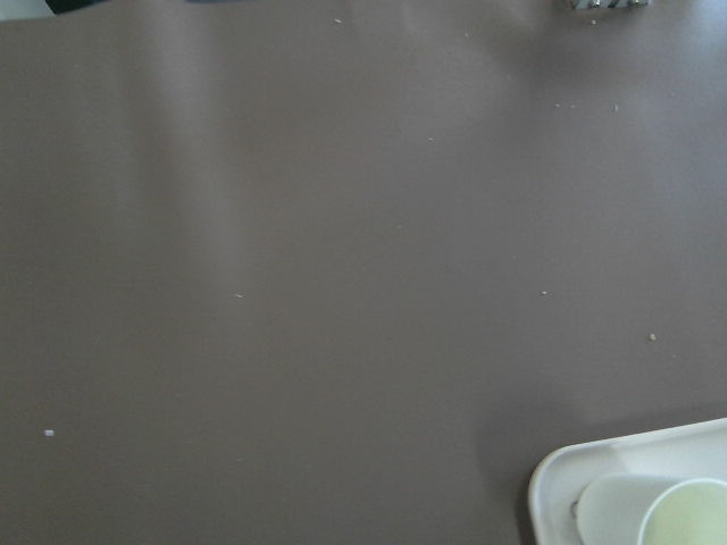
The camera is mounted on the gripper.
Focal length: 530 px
Am I right that the surface at (x=543, y=47) is closer to the camera than the surface at (x=372, y=430), or not? Return a boolean.
False
So how far away from us is the surface at (x=322, y=148) in this picture (centimeters)? Roughly is fine. Tell me briefly.
The distance between the lens and the surface at (x=322, y=148) is 37cm.
camera to the surface at (x=272, y=225) distance pls
Use centimeters. Roughly is fine. Tell me briefly.
The surface at (x=272, y=225) sits 35cm from the camera.
Straight-line distance, the surface at (x=543, y=47) to the surface at (x=482, y=195) (centimeters)? Roughly is fine. Tell me briefly.
The surface at (x=543, y=47) and the surface at (x=482, y=195) are 13cm apart.
